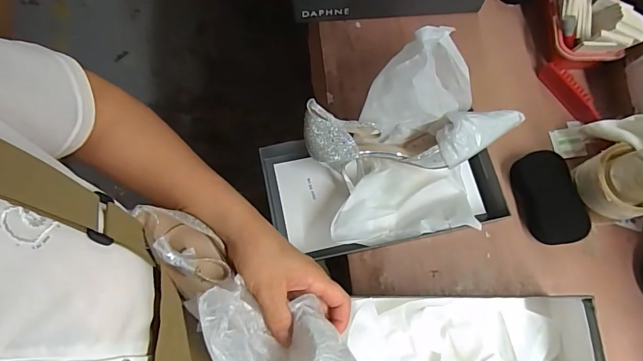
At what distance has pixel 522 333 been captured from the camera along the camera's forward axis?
1.626 ft

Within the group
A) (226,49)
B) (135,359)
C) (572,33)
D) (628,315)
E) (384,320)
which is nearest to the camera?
(135,359)

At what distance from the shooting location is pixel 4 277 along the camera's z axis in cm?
21.1

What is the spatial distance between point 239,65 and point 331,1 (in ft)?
2.918

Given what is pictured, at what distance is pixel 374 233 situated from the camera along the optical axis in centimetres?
53.6

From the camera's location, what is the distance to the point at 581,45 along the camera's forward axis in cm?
56.8

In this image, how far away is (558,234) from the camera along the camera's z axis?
1.775 feet

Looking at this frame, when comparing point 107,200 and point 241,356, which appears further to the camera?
point 241,356

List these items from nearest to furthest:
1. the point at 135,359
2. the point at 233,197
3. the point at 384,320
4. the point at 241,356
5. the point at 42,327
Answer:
1. the point at 42,327
2. the point at 135,359
3. the point at 241,356
4. the point at 233,197
5. the point at 384,320

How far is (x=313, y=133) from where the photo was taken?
0.512m

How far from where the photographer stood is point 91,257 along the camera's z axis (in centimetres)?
25.9

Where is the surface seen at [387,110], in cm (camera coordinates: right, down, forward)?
(8.2, -8.8, 51.7)

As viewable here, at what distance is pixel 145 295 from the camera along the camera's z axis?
29.2 cm

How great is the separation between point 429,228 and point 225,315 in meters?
0.292

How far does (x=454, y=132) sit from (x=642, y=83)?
273 mm

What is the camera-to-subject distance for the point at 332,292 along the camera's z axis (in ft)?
1.258

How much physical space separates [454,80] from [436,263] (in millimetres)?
248

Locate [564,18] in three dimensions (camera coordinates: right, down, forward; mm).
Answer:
(345, -230, 586)

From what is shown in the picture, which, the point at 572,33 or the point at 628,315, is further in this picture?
the point at 572,33

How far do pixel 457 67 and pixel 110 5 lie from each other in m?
1.369

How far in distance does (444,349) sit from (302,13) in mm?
514

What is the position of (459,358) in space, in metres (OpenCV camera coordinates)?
(0.160, 0.208, 0.484)

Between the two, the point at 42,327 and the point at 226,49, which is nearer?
the point at 42,327
